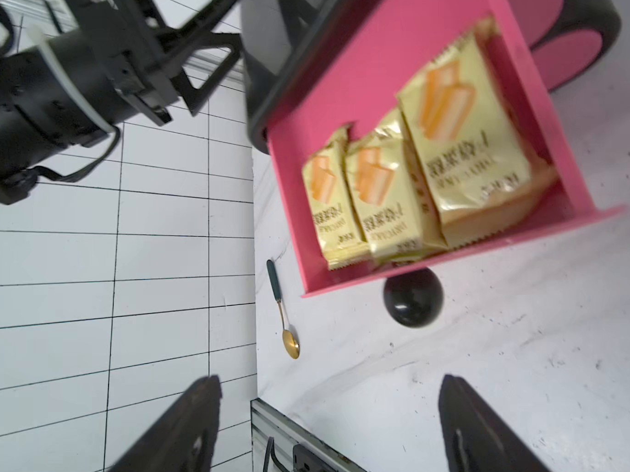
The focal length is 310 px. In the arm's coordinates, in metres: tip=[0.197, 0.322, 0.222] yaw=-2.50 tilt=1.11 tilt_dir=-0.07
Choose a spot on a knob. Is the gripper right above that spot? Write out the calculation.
Knob: at (413, 298)
Spot straight below the gripper: (587, 332)
Error right in the picture: about -0.024 m
Error up in the picture: about 0.023 m
Picture right, in the arm's axes = (cos(yaw), sin(yaw)) = (cos(-2.50), sin(-2.50)) = (-0.801, -0.598)
Picture up, in the arm's axes = (-sin(yaw), cos(yaw)) = (0.598, -0.801)
Move = error right * picture right + error up * picture up = -0.024 * (-0.801, -0.598) + 0.023 * (0.598, -0.801) = (0.033, -0.004) m
Goal = tip + move = (0.197, 0.322) + (0.033, -0.004) = (0.230, 0.318) m
Length of the move = sqrt(0.033^2 + (-0.004)^2) = 0.033 m
Lined up (within 0.02 m)? 0.033 >= 0.02, so no
